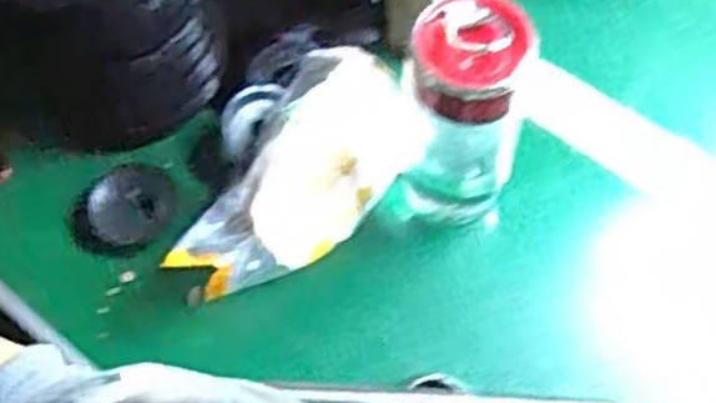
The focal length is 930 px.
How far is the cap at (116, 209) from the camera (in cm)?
62.1
